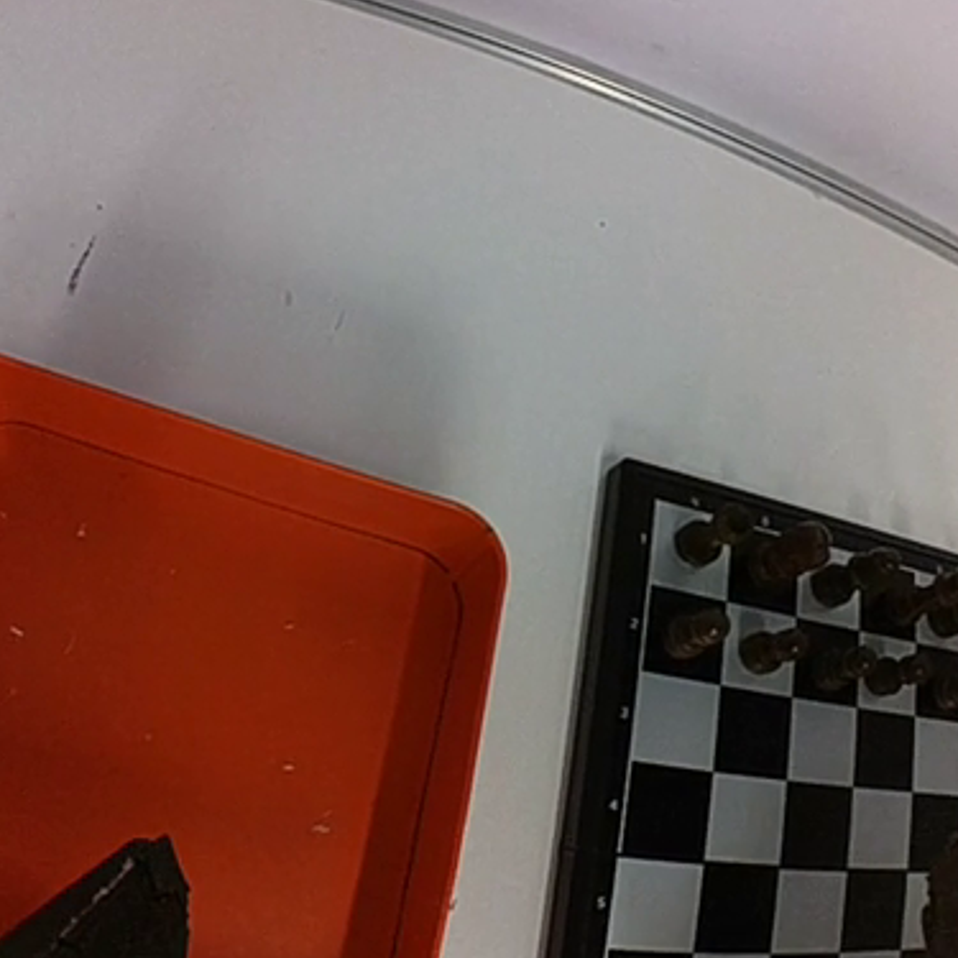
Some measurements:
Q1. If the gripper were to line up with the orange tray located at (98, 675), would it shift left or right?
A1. The orange tray located at (98, 675)? left.

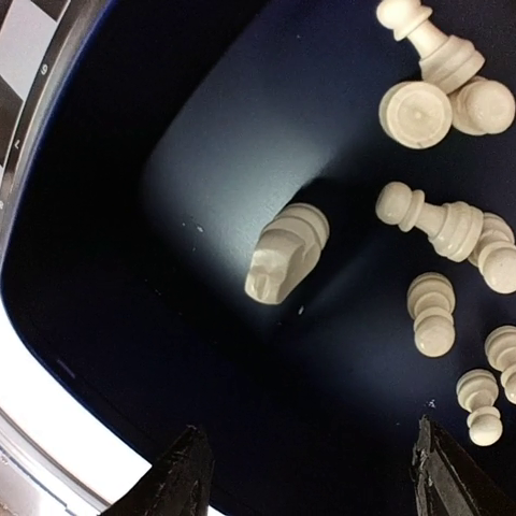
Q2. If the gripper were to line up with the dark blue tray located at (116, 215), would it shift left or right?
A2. The dark blue tray located at (116, 215)? left.

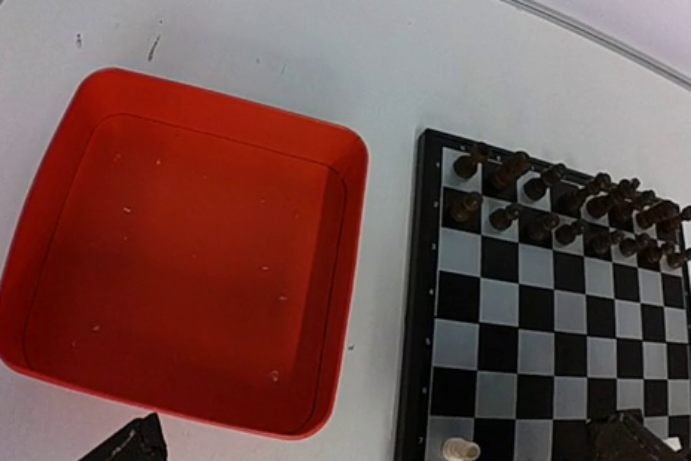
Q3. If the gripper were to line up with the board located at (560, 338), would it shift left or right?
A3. The board located at (560, 338)? right.

